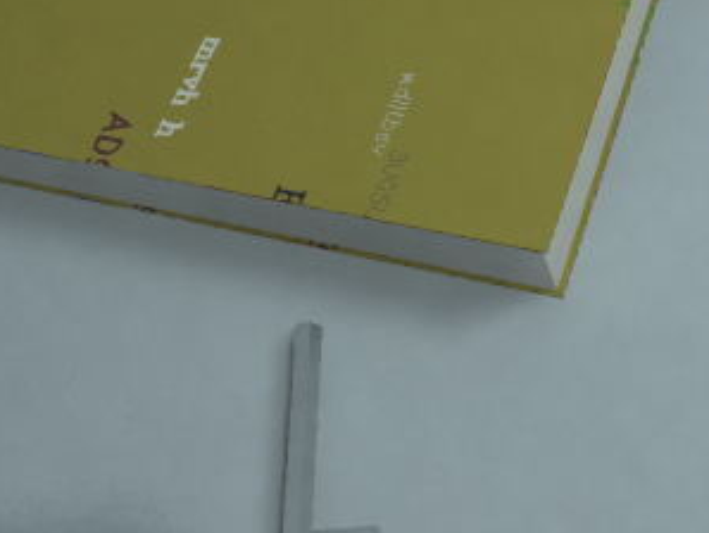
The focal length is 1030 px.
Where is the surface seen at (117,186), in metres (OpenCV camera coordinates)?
(-0.069, -0.024, 0.328)

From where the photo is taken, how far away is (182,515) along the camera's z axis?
11.14 inches

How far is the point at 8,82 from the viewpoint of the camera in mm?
339

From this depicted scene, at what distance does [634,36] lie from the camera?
29.9 cm

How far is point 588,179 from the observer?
0.283 metres

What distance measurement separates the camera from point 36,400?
31.5 centimetres

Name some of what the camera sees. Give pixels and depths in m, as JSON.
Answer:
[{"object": "hex key", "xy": [300, 472], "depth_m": 0.269}, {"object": "book", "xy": [298, 5], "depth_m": 0.317}]

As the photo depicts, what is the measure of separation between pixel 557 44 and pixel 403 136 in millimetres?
50

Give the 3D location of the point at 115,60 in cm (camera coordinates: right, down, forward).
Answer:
(-7.0, -6.2, 33.0)

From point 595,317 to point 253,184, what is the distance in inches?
3.94

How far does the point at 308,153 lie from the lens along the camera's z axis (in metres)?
0.290

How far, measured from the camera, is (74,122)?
323mm

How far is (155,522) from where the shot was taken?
0.933 ft
